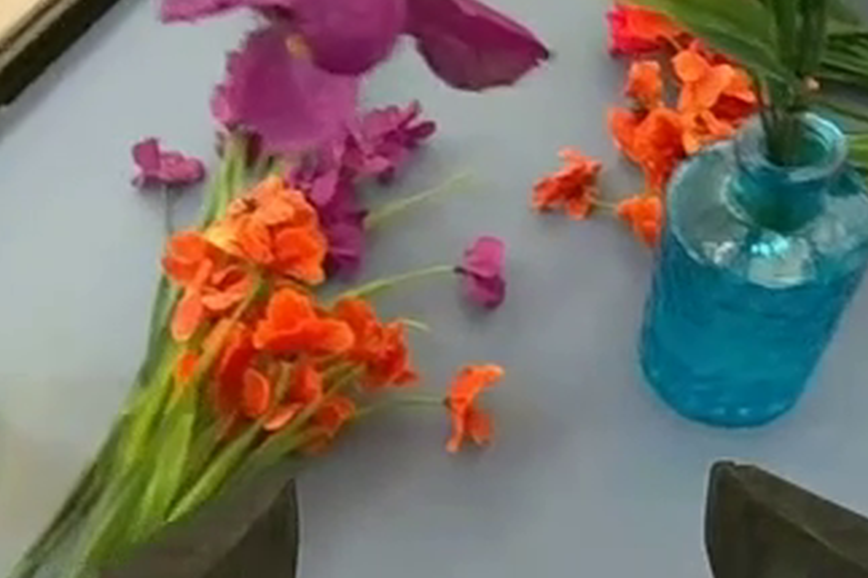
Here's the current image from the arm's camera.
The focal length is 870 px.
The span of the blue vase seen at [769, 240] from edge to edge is 6 centimeters.
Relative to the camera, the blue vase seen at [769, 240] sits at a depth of 25 centimeters.
